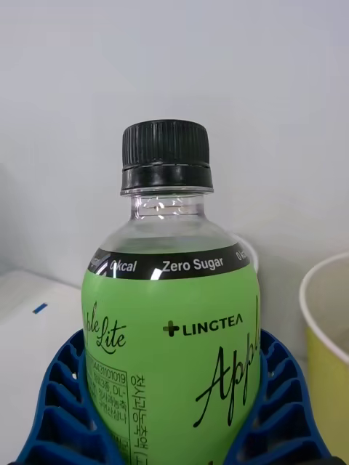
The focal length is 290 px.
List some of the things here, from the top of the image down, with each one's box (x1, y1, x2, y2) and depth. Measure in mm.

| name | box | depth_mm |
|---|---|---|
| yellow paper cup | [300, 253, 349, 464] | 344 |
| blue tape piece | [33, 303, 47, 314] | 722 |

